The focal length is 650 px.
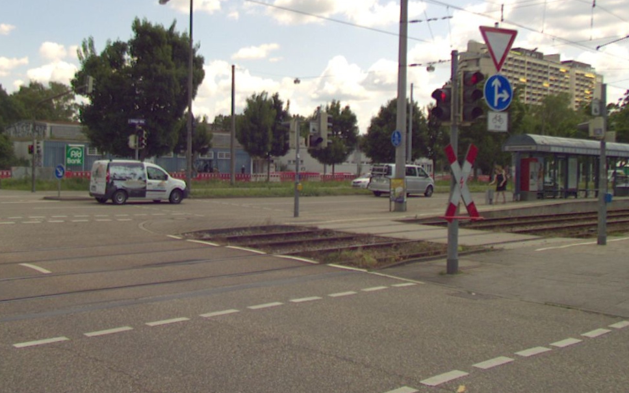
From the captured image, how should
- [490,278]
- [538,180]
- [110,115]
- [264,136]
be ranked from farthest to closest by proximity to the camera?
[264,136] > [110,115] > [538,180] > [490,278]

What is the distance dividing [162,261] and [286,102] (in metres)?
56.7

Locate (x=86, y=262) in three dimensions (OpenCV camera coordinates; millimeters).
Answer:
(-3689, 1033, 10143)

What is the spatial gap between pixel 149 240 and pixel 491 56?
7.43 m

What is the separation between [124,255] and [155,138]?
35795mm

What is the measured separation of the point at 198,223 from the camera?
1716 cm

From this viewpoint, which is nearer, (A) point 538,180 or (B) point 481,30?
(B) point 481,30

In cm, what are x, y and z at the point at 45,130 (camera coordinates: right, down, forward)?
(-2886, -685, 6643)

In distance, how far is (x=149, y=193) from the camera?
2627 cm

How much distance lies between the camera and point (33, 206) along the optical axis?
22.0m

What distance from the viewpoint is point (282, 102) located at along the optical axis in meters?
65.6

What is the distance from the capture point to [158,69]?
41975 mm

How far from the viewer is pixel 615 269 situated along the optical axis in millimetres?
10748

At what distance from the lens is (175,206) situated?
24.3 meters

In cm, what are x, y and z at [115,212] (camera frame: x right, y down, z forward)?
(-660, 51, 2099)

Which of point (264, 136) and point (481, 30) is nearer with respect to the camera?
point (481, 30)

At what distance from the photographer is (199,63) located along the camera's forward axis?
4691cm

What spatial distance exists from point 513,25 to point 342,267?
4837 millimetres

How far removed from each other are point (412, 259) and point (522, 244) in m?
3.78

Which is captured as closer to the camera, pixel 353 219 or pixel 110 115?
pixel 353 219

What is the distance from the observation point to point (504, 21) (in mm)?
11122

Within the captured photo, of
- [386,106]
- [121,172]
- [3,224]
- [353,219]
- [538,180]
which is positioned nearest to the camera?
[3,224]

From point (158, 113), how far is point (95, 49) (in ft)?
22.0
